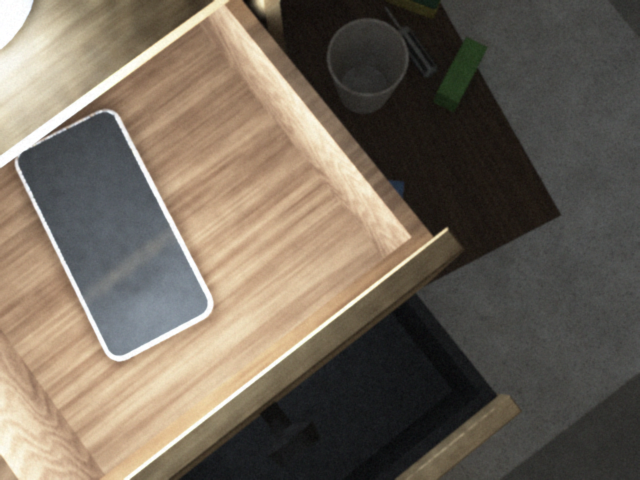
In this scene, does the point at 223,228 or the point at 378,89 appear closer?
the point at 223,228

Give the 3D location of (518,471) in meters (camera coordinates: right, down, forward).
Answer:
(0.421, 0.490, 1.827)

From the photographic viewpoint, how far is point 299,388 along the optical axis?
66.2 cm

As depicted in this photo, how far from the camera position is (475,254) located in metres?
1.012

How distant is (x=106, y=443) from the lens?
0.499 m

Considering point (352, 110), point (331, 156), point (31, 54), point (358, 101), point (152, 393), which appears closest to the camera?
point (31, 54)

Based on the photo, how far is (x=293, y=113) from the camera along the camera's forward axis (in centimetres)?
45.1

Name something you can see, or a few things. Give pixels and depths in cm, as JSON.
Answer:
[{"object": "screwdriver", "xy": [415, 49], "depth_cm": 103.0}, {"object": "block", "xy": [460, 74], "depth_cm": 100.5}]

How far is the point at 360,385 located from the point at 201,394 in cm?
18.9

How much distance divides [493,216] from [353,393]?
0.426 meters

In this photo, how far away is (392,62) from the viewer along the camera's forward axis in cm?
99.5

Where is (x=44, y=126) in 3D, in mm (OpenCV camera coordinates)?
(-117, -48, 368)

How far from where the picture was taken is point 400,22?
1057 mm

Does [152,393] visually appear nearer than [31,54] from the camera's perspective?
No

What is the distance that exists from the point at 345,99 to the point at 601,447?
118.2cm

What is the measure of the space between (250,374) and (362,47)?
68.1 centimetres

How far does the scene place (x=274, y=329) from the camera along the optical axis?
1.670 feet

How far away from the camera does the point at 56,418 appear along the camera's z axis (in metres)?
0.488
